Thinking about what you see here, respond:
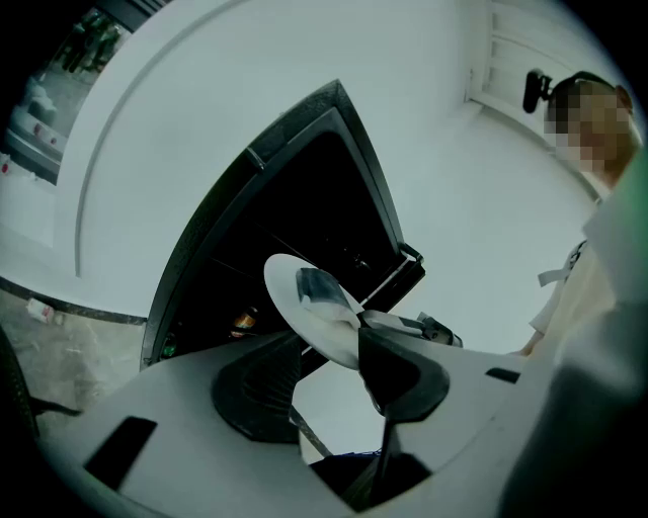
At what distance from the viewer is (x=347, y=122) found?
0.12 meters

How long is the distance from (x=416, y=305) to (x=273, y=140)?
69.7 cm

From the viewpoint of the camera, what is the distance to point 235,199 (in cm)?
11.1

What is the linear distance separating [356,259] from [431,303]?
46.6cm

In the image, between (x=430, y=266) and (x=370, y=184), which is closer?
(x=370, y=184)

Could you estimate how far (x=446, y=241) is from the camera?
1.803ft

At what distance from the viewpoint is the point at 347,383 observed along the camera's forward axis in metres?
0.60

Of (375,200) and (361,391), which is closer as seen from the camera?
(375,200)

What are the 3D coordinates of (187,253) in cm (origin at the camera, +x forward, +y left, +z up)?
(11.2, 12.9, 0.3)

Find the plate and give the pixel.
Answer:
(333, 333)

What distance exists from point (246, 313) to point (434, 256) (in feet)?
2.42

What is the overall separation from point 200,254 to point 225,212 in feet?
0.16

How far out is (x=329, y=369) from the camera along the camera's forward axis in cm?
64.7

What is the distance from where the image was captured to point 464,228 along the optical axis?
1.750 ft

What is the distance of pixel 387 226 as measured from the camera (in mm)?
236

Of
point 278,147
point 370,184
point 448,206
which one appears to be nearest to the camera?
point 278,147

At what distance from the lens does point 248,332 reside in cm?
43.9

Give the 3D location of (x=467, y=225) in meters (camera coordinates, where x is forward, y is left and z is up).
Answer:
(0.532, -0.623, 0.143)
